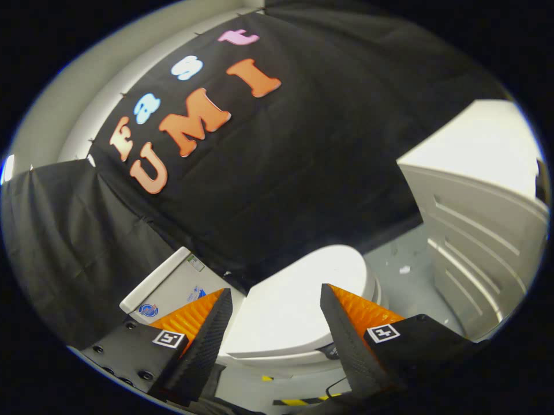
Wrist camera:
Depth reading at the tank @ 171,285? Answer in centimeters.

48 cm

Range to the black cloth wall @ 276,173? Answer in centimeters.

105 cm

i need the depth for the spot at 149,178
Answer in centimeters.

120 cm

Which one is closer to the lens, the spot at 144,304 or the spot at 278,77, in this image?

the spot at 144,304

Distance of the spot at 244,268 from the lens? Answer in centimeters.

141 cm

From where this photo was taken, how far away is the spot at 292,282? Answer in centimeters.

52 cm

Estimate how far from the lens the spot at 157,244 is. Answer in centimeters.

123 cm

